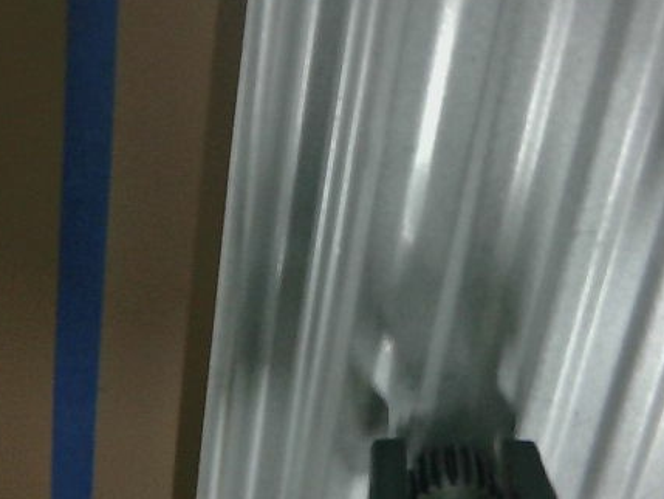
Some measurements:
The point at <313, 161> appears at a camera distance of 14.3 cm.
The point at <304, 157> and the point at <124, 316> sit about 5.4 cm from each other.
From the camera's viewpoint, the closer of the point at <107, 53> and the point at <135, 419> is the point at <107, 53>.
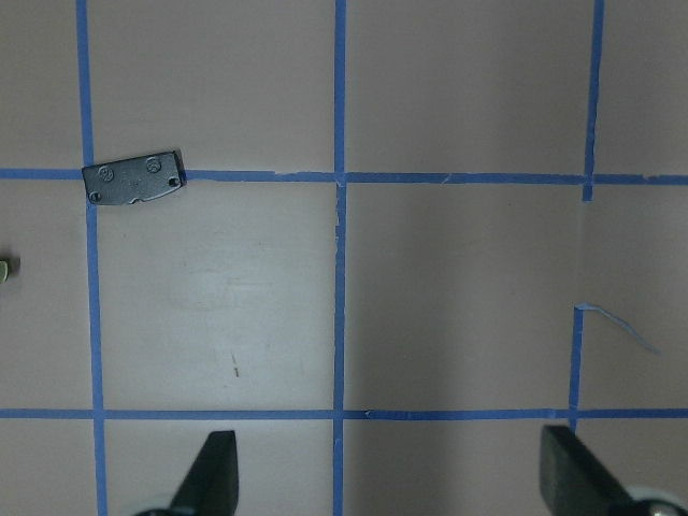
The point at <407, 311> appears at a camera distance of 49.6 cm.
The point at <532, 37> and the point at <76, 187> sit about 45.6 cm from each other.
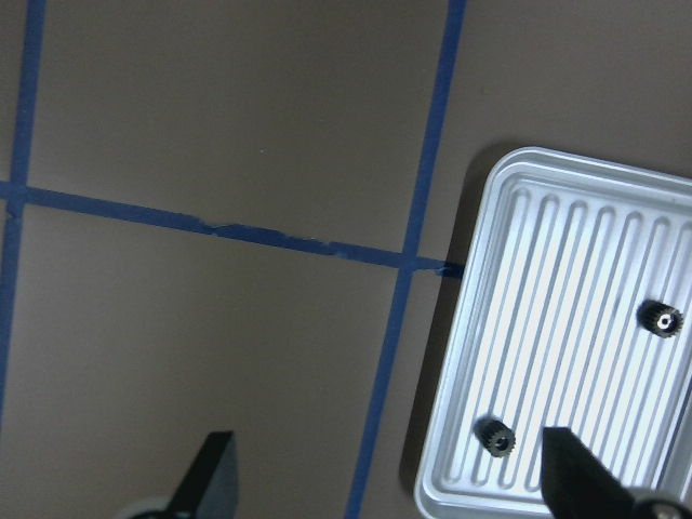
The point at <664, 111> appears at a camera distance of 32.4 cm.
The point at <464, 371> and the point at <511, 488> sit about 9.7 cm from each other.
